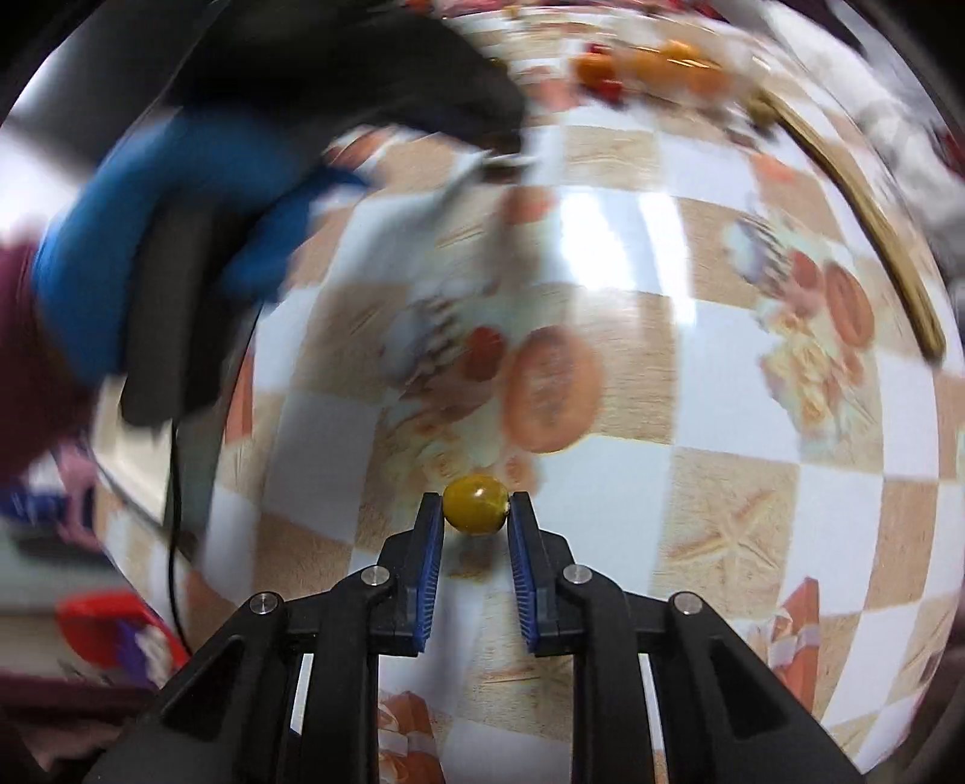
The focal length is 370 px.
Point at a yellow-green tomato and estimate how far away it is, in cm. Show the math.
Pixel: (477, 499)
Edge pixels: (475, 474), (475, 535)
Size in the image = 535 - 474 = 61 px
Actual size: about 2.0 cm
Distance from the camera = focal length * actual size / size in the image = 370 * 2.0 / 61 = 12.1 cm
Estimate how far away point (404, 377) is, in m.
0.170
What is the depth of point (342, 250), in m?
0.205
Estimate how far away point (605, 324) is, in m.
0.149
